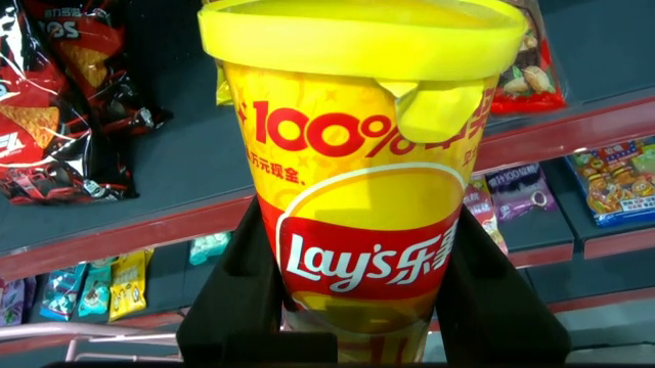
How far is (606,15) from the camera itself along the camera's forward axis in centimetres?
31.4

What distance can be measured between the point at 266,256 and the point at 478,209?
645mm

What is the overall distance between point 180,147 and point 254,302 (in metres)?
0.408

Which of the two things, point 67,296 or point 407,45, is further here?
point 67,296

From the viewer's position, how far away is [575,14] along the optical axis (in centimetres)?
32.6

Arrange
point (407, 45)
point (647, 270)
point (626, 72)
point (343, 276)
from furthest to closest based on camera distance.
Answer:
1. point (647, 270)
2. point (626, 72)
3. point (343, 276)
4. point (407, 45)

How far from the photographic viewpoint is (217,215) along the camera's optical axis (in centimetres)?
36.2

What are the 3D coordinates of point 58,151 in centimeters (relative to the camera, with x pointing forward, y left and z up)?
(36.6, 31.0, 4.4)

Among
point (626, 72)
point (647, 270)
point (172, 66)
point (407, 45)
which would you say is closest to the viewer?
point (407, 45)

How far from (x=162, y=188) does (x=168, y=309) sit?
1.639 feet

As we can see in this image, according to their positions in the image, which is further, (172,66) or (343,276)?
(172,66)

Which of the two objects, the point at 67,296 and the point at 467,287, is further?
the point at 67,296

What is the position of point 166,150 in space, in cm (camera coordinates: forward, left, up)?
(42.9, 21.7, 5.2)

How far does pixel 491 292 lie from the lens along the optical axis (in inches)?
2.74

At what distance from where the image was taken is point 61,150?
36.6 cm

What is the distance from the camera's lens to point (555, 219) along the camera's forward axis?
2.000ft

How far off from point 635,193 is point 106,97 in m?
0.851

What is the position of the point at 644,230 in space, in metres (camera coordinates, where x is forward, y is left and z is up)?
(0.558, -0.544, -0.070)

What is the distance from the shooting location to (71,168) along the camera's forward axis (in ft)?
1.212

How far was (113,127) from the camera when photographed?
1.424 feet

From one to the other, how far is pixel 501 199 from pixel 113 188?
656mm

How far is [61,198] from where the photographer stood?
0.390 meters

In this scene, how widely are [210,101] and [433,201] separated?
45.0 centimetres
